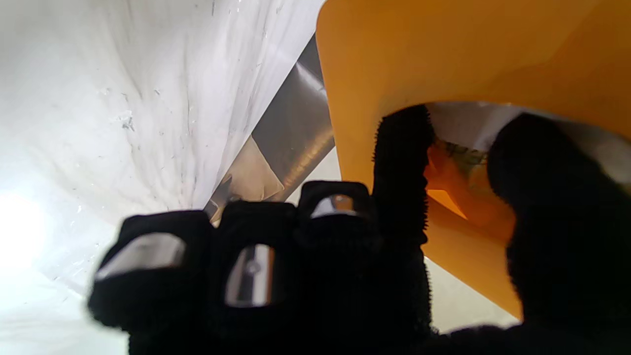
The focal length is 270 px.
(1) From the camera's point of view, how much farther is the spot at (273,194) than the spot at (410,60)?
Solution: 61.7 centimetres
(2) please estimate depth for the spot at (222,97)
Solution: 35.3 centimetres
(3) the depth at the spot at (479,74)?
Solution: 7.5 centimetres
(4) Between the spot at (44,290) and the spot at (257,142), which is at greater depth?
Solution: the spot at (257,142)
(5) What's the distance from my viewpoint to the spot at (57,94)?
Solution: 15.0 centimetres
(6) How far is it from the spot at (257,142) over to the spot at (222,97)?
Solution: 31.1 centimetres
(7) need distance the spot at (410,60) to the spot at (44,290)
Solution: 41.5 centimetres
